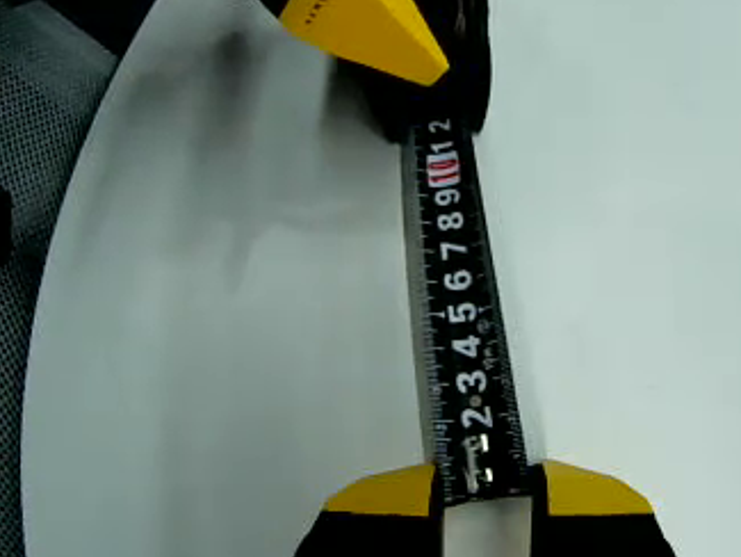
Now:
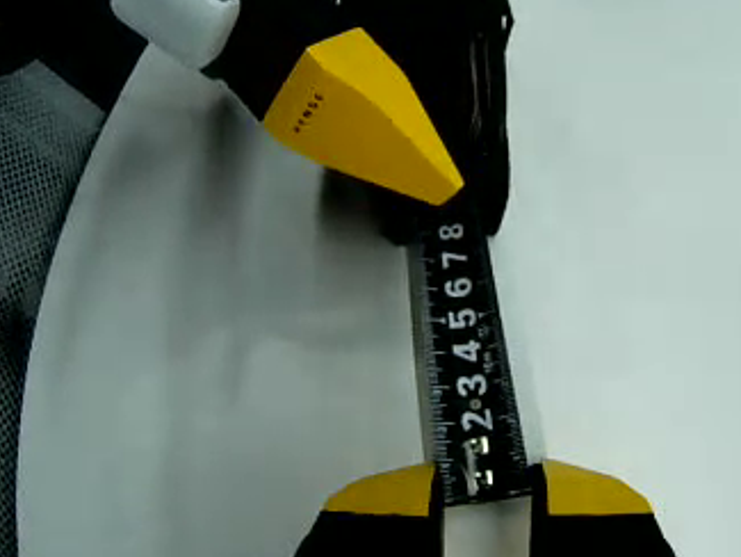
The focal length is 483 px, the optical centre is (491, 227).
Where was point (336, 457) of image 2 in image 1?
[331, 332]
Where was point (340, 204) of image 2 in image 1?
[341, 113]
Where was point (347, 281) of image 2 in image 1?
[346, 177]
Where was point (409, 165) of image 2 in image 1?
[403, 49]
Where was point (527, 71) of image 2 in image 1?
[513, 2]
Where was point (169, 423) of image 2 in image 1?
[175, 316]
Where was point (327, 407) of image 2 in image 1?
[324, 287]
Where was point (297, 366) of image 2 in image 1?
[298, 252]
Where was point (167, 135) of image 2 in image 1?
[179, 70]
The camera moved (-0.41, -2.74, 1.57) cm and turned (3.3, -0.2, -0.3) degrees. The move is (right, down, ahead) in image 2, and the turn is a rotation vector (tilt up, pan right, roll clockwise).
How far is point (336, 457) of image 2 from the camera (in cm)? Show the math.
Match in image 1: (331, 332)
Lens distortion: too large to triangulate
Depth by eye ≈ 12.9 cm
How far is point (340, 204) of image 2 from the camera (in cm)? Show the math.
Match in image 1: (341, 113)
Lens distortion: too large to triangulate
Depth by eye ≈ 17.7 cm
